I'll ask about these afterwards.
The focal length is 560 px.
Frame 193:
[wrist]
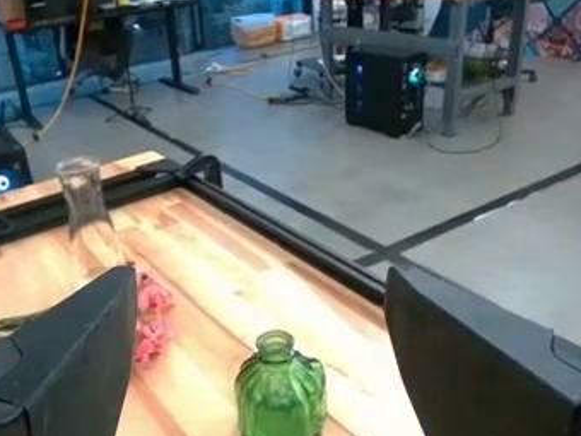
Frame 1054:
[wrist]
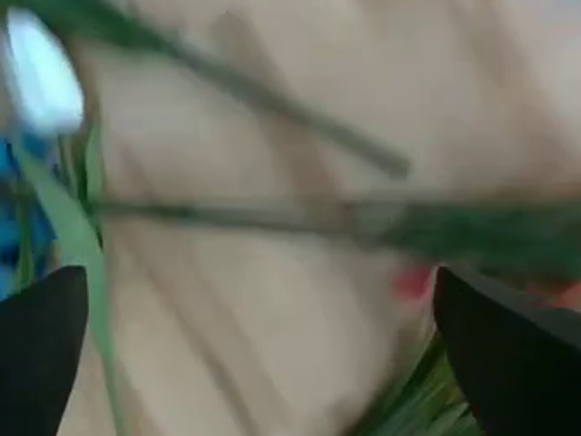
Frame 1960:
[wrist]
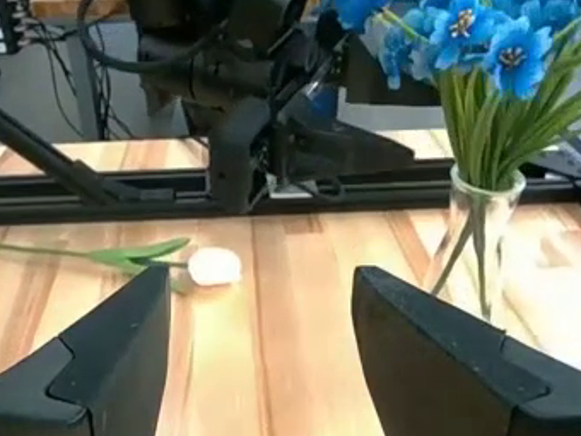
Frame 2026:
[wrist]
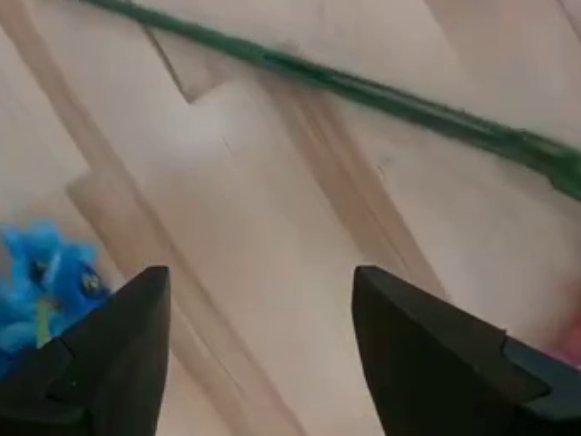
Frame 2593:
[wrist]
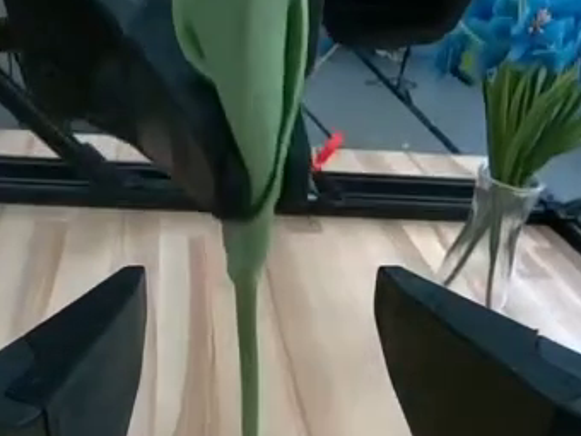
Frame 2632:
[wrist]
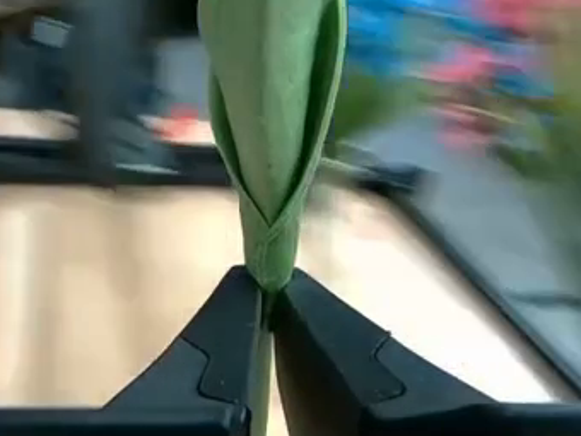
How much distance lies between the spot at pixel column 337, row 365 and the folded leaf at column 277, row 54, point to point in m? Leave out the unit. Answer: 0.05
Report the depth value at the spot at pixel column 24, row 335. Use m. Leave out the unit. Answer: 0.39
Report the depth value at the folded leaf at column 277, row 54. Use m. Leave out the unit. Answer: 0.08
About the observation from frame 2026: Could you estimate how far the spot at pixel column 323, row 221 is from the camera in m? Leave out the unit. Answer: 0.20
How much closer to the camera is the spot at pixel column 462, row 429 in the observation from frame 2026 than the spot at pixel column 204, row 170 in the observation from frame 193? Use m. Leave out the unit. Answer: 0.76
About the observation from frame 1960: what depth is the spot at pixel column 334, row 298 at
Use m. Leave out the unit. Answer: 0.49
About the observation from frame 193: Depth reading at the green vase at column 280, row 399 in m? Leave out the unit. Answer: 0.38
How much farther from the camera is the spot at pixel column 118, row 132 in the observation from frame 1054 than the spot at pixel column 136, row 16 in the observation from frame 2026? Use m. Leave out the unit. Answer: 0.05
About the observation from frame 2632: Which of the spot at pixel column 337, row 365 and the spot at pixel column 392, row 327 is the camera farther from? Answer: spot at pixel column 392, row 327
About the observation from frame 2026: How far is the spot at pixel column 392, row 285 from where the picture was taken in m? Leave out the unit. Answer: 0.10
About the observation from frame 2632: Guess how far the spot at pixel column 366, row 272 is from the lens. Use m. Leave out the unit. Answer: 0.58
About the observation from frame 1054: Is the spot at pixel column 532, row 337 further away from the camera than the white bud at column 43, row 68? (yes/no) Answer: No.
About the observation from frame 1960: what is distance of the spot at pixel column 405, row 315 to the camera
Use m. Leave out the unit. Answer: 0.09
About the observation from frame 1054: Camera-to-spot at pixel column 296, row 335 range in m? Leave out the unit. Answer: 0.27
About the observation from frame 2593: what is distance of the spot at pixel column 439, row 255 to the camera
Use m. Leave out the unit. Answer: 0.59
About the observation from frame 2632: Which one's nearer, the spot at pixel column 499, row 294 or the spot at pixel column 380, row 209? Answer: spot at pixel column 499, row 294
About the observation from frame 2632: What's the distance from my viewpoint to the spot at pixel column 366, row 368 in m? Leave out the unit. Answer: 0.07
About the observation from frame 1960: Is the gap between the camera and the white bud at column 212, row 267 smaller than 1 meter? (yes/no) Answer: Yes.
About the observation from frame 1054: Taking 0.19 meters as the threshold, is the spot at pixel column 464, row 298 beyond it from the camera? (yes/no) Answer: No.
